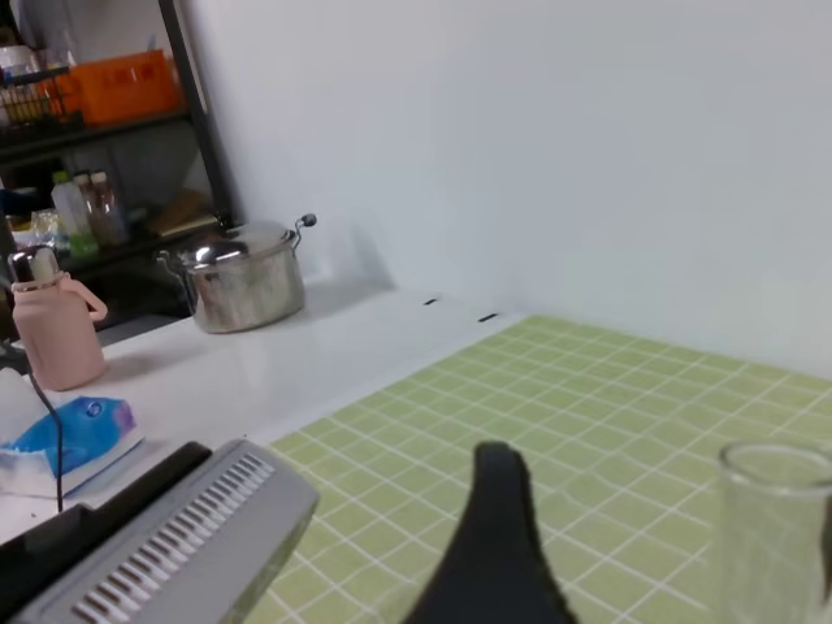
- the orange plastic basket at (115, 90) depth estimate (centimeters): 201.5
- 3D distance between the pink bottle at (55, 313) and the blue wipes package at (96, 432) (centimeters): 35.0
